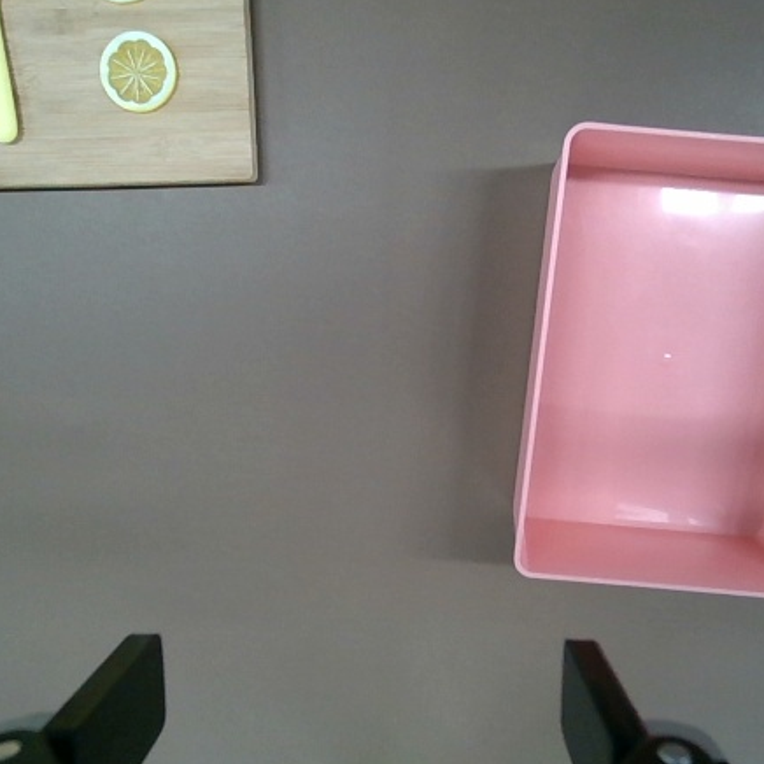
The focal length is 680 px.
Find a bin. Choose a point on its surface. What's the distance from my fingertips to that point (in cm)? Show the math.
Where the fingertips would meet: at (369, 652), depth ≈ 16.4 cm
Bin: at (542, 351), depth ≈ 48.0 cm
Forward = object depth − fingertip depth = 48.0 − 16.4 = 31.6 cm
Right of the fingertips ≈ 10.1 cm
Down from the fingertips ≈ -9.8 cm
Distance = √(forward² + right² + down²) = √(31.6² + 10.1² + (-9.8)²) = 34.6 cm
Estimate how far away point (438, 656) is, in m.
0.63
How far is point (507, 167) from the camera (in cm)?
54.1
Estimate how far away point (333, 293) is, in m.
0.57
